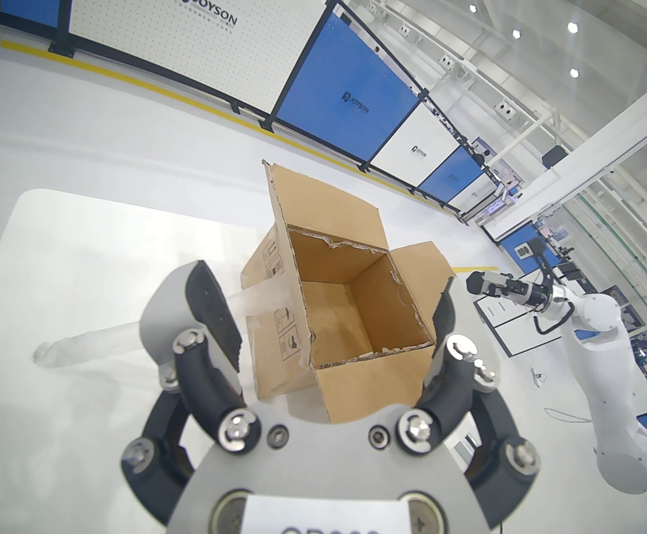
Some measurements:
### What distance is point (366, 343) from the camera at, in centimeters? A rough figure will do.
58 centimeters.

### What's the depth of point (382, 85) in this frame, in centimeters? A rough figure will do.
It's roughly 227 centimeters from the lens.

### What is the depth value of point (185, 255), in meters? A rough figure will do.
Around 0.45 meters.

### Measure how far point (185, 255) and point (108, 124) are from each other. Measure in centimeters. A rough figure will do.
Estimated: 147 centimeters.

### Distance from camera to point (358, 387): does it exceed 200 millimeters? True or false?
true

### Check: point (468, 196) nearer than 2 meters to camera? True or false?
false

